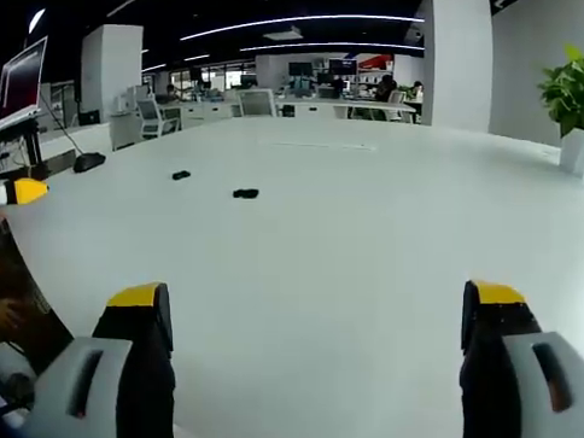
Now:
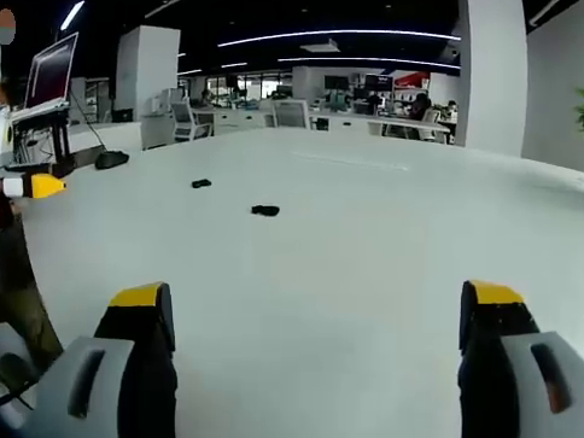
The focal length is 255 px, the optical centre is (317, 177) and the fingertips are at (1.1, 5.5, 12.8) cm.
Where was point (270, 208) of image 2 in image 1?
[250, 191]
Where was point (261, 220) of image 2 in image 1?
[243, 206]
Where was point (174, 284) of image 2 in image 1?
[170, 282]
